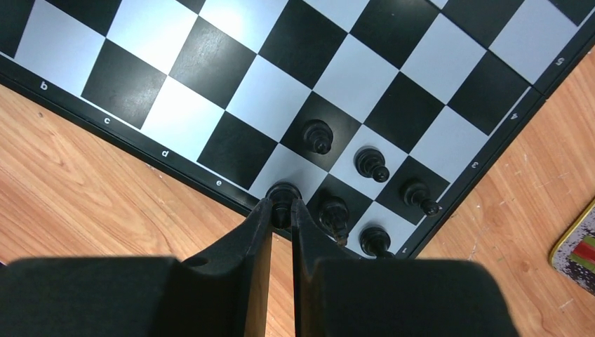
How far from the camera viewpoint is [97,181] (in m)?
0.18

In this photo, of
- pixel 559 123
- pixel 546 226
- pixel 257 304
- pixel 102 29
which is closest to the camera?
pixel 257 304

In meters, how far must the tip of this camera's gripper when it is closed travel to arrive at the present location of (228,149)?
0.04

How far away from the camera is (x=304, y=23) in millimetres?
141

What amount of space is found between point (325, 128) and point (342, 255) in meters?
0.08

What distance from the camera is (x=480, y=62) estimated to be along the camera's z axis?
5.94 inches

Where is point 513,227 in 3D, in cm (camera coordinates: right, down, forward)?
(14.6, 4.0, 19.9)

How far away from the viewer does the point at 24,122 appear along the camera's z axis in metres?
0.17

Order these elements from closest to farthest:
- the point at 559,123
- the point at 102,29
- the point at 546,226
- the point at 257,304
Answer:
the point at 257,304 < the point at 102,29 < the point at 559,123 < the point at 546,226

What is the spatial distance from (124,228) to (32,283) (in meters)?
0.17

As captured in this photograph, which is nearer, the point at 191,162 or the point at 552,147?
the point at 191,162

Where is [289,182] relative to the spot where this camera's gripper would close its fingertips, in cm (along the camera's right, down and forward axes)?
(0.3, -1.1, 1.5)

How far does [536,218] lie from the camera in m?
0.20

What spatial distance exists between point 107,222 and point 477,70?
22.7 centimetres

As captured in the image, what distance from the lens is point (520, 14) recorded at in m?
0.14

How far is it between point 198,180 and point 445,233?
160 millimetres

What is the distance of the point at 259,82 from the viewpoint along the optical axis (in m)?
0.15

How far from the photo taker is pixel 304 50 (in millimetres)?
145

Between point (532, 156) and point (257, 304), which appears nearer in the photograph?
point (257, 304)

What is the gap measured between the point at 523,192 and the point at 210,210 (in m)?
0.20

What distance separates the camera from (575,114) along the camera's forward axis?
0.585ft

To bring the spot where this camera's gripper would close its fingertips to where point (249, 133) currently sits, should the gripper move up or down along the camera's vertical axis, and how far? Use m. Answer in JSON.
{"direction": "up", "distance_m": 0.037}

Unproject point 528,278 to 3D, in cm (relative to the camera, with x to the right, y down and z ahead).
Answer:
(16.7, 7.9, 21.3)

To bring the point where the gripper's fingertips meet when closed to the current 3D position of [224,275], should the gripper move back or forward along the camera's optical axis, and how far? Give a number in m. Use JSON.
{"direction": "back", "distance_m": 0.094}

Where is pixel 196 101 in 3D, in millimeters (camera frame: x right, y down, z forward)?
(-49, -32, 150)

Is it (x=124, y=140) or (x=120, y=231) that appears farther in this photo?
(x=120, y=231)

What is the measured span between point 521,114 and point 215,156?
0.540 ft
